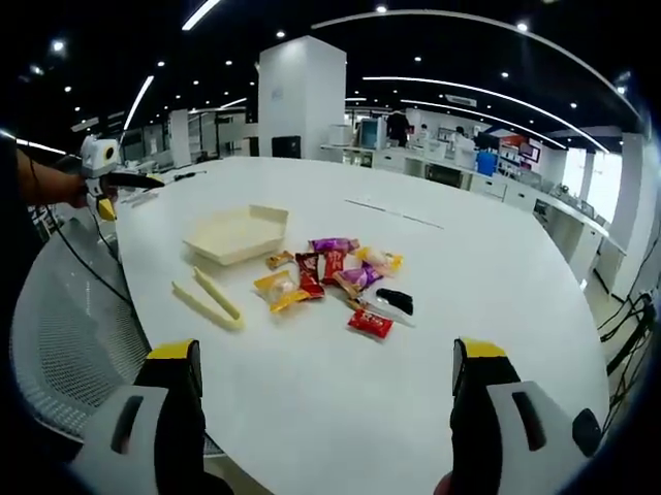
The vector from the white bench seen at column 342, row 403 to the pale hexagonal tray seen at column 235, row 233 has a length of 15 inches.
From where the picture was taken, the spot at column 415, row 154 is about 90 inches away.
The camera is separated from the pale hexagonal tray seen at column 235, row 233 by 17 inches.
